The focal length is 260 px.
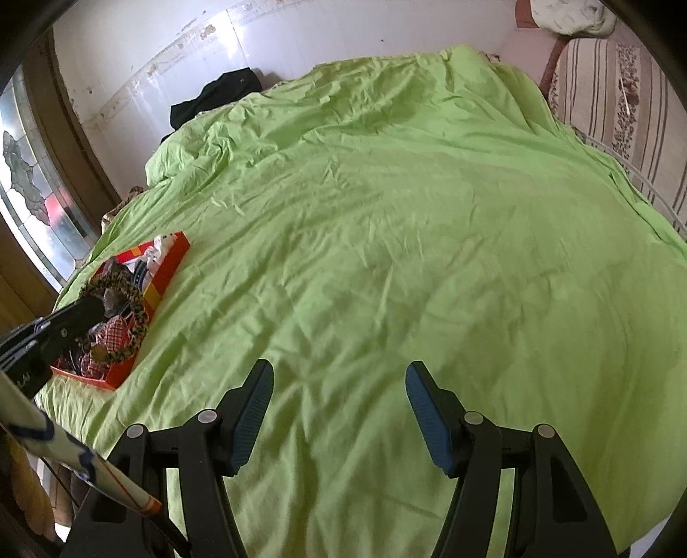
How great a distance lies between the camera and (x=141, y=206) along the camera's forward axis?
0.57 metres

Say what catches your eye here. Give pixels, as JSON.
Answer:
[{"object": "stained-glass window", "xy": [30, 202]}]

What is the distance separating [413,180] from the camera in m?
0.33

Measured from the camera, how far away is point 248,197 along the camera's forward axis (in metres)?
0.43

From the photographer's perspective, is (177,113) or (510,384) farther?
(177,113)

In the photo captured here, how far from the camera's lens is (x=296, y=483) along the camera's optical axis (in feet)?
0.43

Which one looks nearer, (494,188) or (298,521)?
(298,521)

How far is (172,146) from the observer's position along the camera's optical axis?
570 mm

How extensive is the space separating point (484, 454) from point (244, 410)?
7.7 cm

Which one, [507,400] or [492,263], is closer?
[507,400]

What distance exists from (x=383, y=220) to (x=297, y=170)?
0.26m

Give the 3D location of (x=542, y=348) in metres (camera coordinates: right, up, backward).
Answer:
(0.145, -0.037, -0.145)

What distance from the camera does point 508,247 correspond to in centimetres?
21.4

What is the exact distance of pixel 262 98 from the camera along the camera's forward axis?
0.49 meters

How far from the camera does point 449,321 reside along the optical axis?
18.5cm

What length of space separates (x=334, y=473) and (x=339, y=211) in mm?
287

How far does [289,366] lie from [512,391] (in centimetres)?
15.9

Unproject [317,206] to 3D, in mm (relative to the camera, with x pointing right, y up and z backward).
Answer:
(-29, 122, -342)
